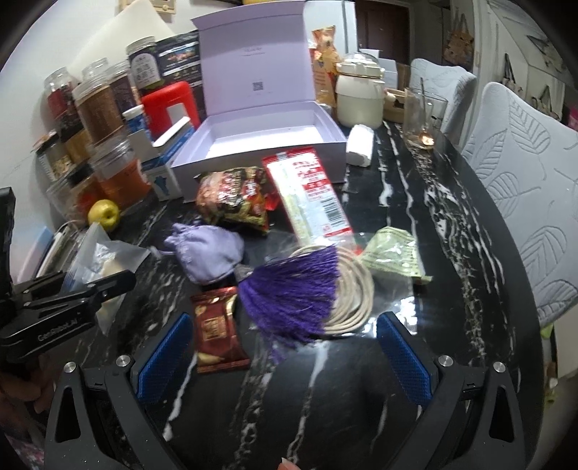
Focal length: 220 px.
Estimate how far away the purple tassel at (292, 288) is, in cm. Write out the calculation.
Physical size ≈ 6.6 cm
Opposite edges: (284, 259), (307, 342)
Size in pixels = √((307 − 284)² + (342 − 259)²) = 86 px
Distance from the camera = focal length × physical size / size in pixels = 220 × 6.6 / 86 = 16.9 cm
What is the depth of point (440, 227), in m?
0.211
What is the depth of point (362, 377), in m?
0.132
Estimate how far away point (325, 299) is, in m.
0.149
